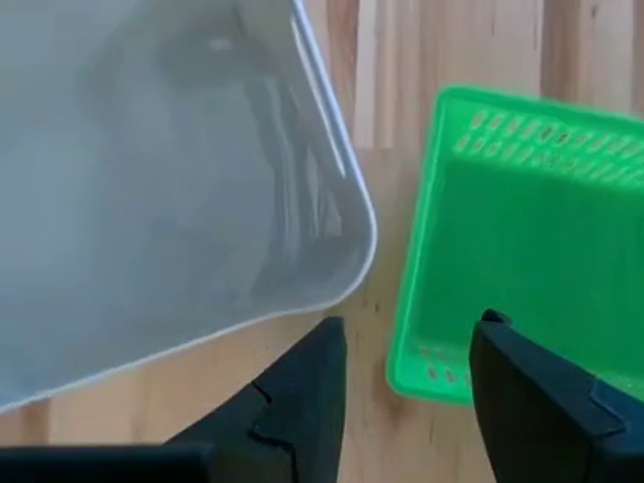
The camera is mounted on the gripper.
**does the gripper need to shift right to line up with the green basket @ (624, 229)
True or false?**
true

**How far back from the lens is the green basket @ (624, 229)?**
~243 millimetres

